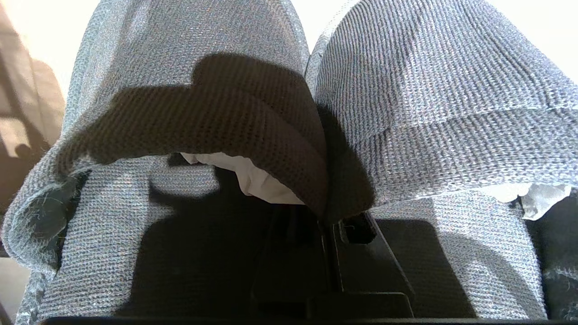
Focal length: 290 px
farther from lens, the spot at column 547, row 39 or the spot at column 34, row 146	the spot at column 34, row 146
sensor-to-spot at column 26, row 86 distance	17.2 inches
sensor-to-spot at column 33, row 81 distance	17.1 inches
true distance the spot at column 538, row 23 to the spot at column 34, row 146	30.6 inches
